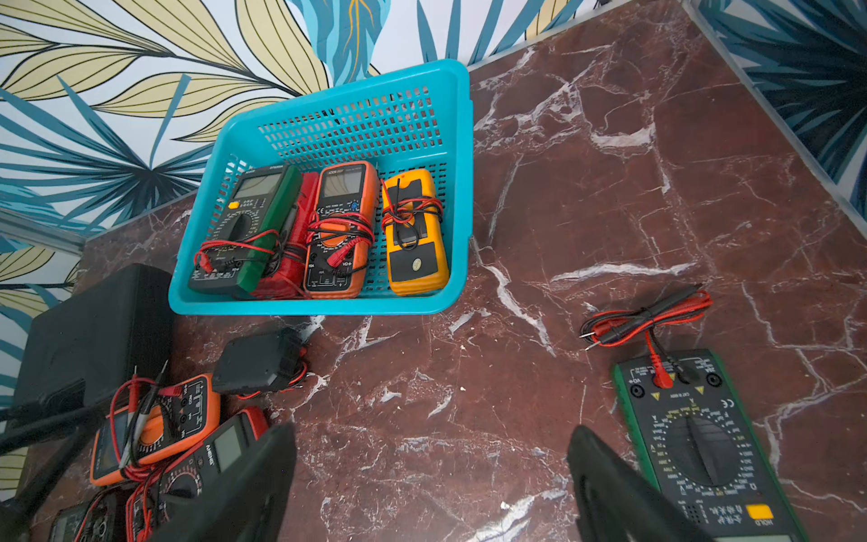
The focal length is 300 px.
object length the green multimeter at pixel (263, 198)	0.17 m
